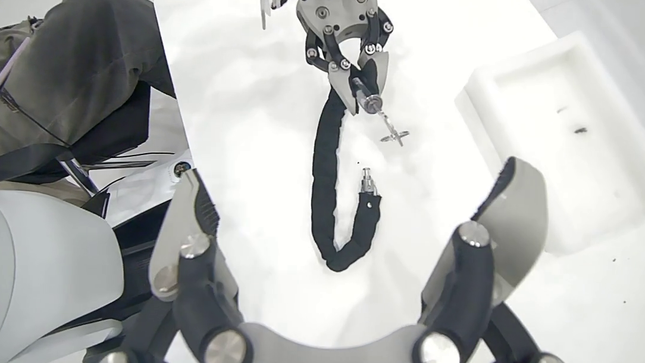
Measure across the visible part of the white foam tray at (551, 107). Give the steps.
Physical span ≈ 26.1 cm
Edges: (514, 57), (614, 232)
Span in the image = sqrt((614 - 514)^2 + (232 - 57)^2) = 202 px
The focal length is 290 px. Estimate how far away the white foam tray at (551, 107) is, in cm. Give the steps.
Depth = focal length * physical span / span in the image = 290 * 26.1 / 202 = 37.5 cm
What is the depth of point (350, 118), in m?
0.445
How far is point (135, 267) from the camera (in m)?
0.721
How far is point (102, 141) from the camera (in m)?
0.648
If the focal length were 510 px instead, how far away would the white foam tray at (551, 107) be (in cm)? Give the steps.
Depth = focal length * physical span / span in the image = 510 * 26.1 / 202 = 65.9 cm
